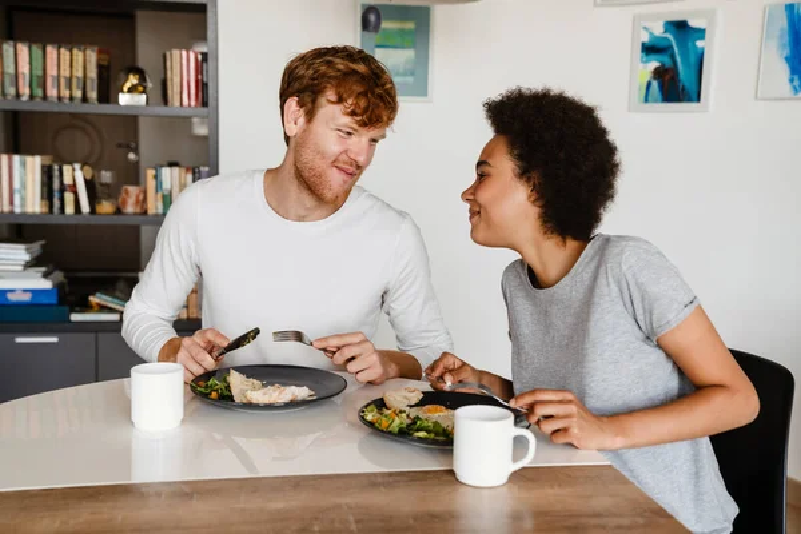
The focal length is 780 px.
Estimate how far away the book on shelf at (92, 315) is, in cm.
310.5
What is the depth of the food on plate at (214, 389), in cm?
138.8
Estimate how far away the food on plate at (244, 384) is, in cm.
137.8
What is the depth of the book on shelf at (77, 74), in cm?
309.2
